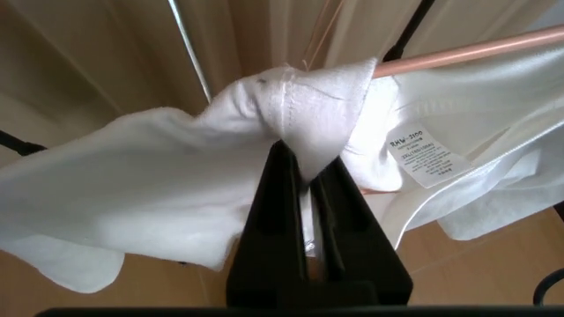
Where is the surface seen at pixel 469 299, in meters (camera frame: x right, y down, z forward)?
(0.795, 0.593, 1.193)

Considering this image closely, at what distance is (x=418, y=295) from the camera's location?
1.20 m

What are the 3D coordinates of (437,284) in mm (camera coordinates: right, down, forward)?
(675, 540, 1218)

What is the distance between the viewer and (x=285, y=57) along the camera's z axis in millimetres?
817

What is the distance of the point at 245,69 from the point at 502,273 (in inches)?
53.75

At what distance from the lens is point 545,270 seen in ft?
4.05

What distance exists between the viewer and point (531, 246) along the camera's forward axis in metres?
1.27

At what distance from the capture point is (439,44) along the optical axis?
2.948 ft

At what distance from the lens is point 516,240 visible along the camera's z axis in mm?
1279

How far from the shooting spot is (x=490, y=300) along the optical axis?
3.903 ft

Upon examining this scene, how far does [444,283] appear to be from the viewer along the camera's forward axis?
1219 mm

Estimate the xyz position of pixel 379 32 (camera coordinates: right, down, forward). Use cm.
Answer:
(27.4, -34.9, 78.6)

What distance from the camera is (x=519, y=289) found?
120.8 centimetres
